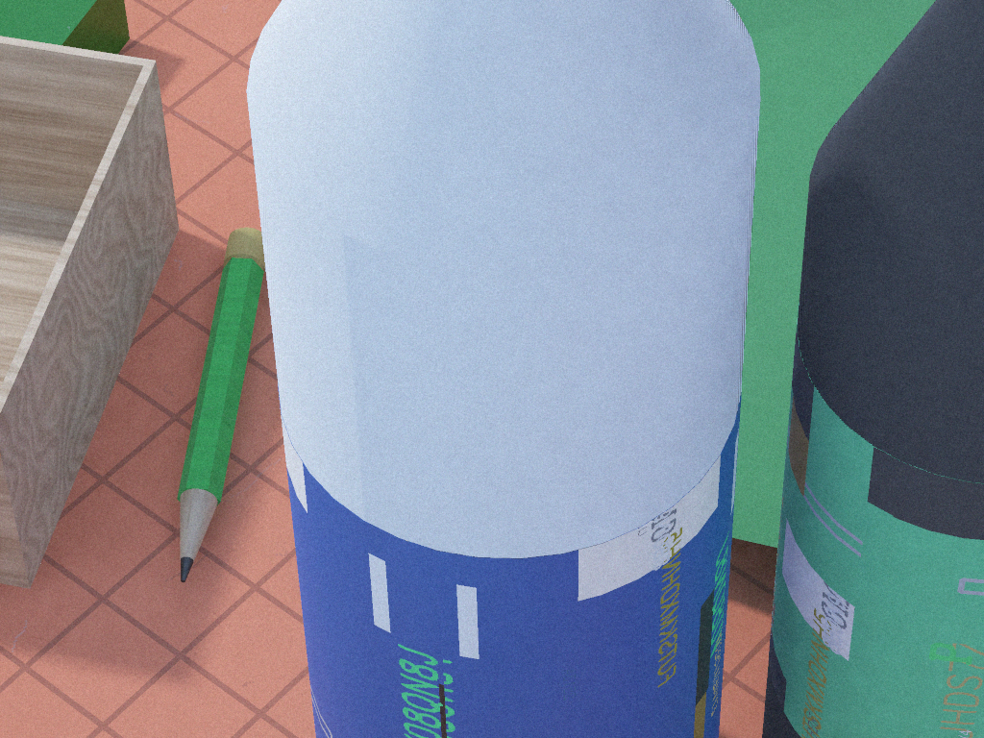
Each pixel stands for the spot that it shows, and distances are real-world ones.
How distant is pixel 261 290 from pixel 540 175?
1.062 ft

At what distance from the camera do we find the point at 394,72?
0.502 m

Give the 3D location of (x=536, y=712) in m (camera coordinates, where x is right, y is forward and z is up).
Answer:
(0.009, 0.606, -0.066)

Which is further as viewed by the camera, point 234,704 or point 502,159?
point 234,704

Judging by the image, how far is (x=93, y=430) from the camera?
788 millimetres

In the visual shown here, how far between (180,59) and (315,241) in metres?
0.364

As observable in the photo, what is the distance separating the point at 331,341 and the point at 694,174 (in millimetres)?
71

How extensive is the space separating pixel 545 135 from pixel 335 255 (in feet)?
0.144

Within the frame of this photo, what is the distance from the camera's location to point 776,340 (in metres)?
0.800

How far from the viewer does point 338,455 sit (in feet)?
1.856

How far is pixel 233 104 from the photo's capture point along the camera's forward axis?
86.5 centimetres

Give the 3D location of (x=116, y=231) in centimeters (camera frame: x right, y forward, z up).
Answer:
(-9.3, 77.9, 3.4)

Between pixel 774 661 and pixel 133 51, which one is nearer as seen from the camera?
pixel 774 661

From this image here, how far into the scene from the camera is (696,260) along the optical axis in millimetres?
528

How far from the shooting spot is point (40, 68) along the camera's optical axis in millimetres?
796

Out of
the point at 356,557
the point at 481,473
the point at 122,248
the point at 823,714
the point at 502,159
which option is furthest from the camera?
the point at 122,248

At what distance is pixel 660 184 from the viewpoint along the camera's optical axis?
0.512m
